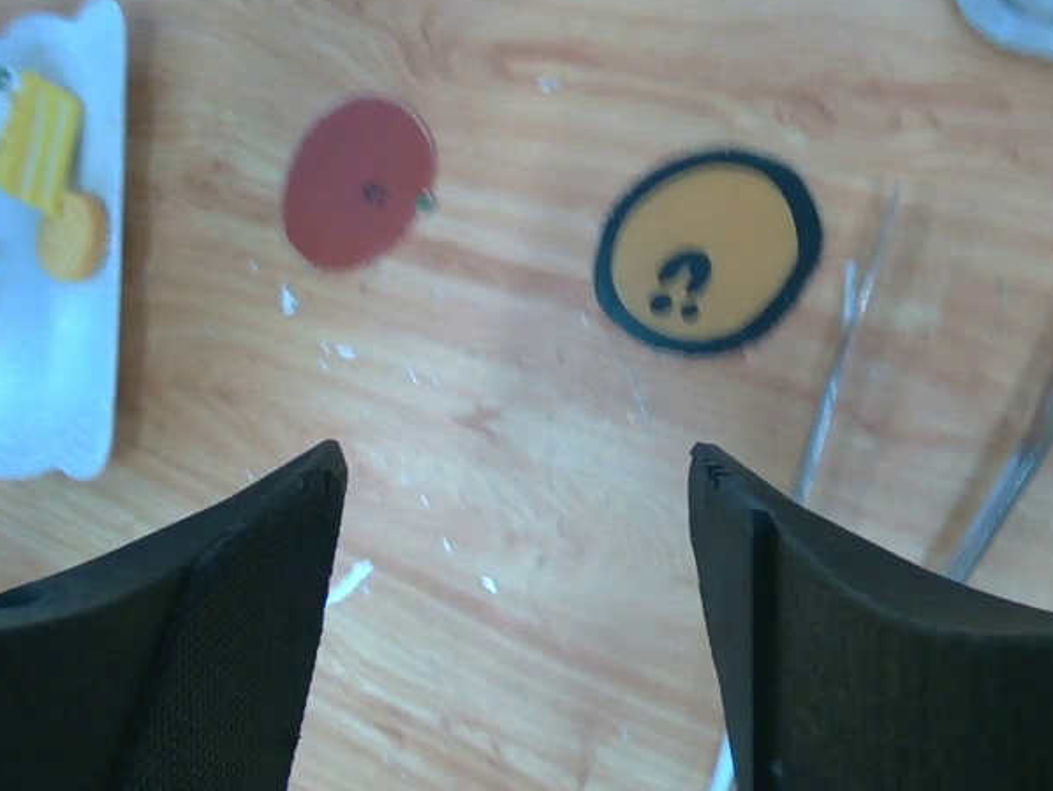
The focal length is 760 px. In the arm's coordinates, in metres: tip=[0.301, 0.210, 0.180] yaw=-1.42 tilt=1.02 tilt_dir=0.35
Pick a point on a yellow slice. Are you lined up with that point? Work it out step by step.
Yellow slice: pixel (37, 141)
Going straight down, the gripper lands at: (662, 459)
Gap right in the image ≈ -0.316 m
Gap up in the image ≈ 0.160 m
Image right, in the arm's axes = (cos(yaw), sin(yaw)) = (cos(-1.42), sin(-1.42)) = (0.150, -0.989)
Image up, in the arm's axes = (-sin(yaw), cos(yaw)) = (0.989, 0.150)
Move = gap right × image right + gap up × image up = -0.316 × (0.150, -0.989) + 0.160 × (0.989, 0.150) = (0.111, 0.337) m
Target = tip + move = (0.301, 0.210) + (0.111, 0.337) = (0.412, 0.547) m
Distance to move = √(0.111² + 0.337²) = 0.355 m
Lined up (within 0.02 m)? 0.355 ≥ 0.02, so no
